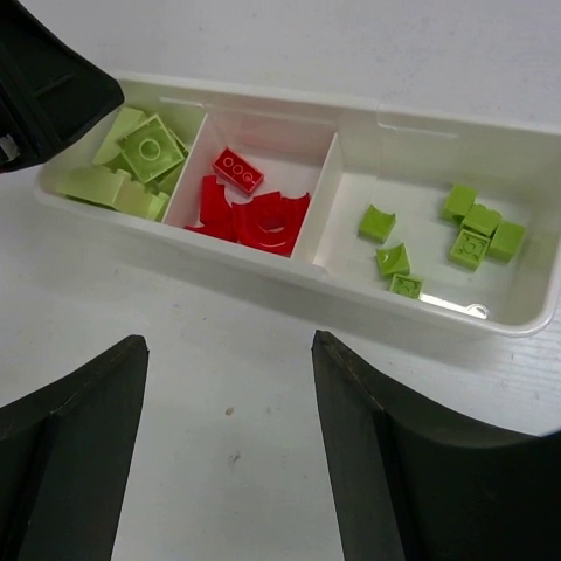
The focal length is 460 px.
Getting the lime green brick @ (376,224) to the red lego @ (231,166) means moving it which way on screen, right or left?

Left

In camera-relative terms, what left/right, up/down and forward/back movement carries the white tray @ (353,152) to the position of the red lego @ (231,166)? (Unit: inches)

2.9 in left / 0.1 in down / 1.1 in forward

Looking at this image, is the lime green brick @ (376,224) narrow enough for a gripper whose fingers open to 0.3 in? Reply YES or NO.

NO

